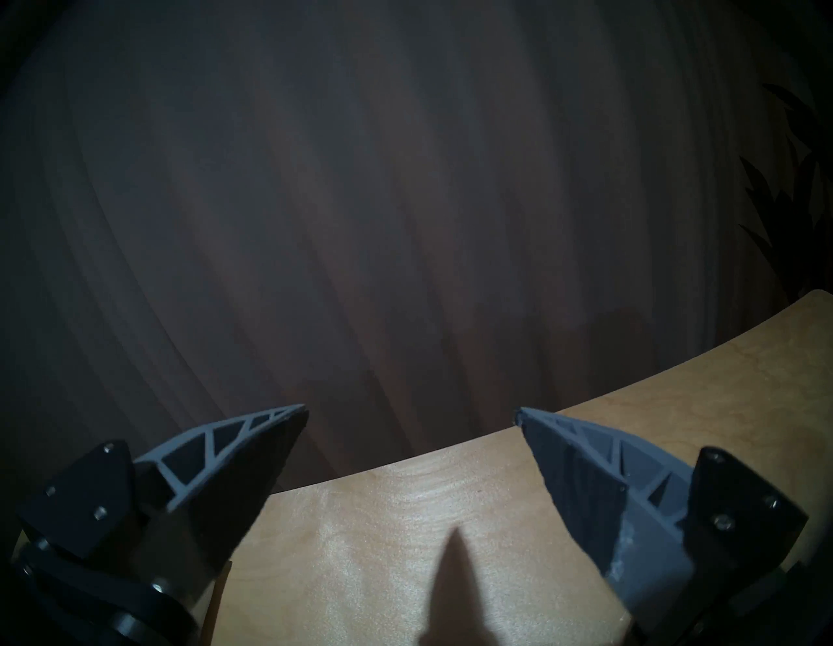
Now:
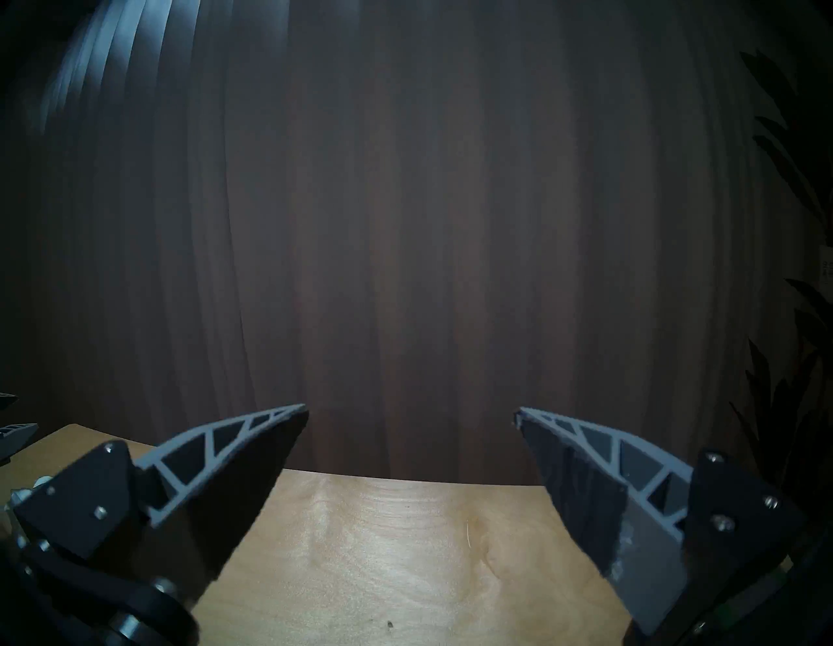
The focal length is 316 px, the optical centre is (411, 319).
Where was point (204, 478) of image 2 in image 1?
on the gripper
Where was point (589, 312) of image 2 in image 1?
[570, 160]
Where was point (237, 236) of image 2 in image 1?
[113, 221]
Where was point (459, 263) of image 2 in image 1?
[398, 145]
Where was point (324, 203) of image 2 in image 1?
[199, 131]
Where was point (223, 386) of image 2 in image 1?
[175, 404]
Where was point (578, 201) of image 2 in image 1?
[519, 29]
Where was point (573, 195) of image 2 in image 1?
[512, 23]
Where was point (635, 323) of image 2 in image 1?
[622, 161]
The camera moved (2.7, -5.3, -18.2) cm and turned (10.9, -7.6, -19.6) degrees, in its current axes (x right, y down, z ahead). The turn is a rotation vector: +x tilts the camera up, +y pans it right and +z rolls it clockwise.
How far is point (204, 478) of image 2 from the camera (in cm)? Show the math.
In image 1: it moves with the camera, so can't triangulate
Depth ≈ 6.1 cm
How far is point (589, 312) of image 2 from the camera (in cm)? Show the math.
In image 1: (570, 160)
Lens distortion: too large to triangulate
Depth ≈ 77.8 cm
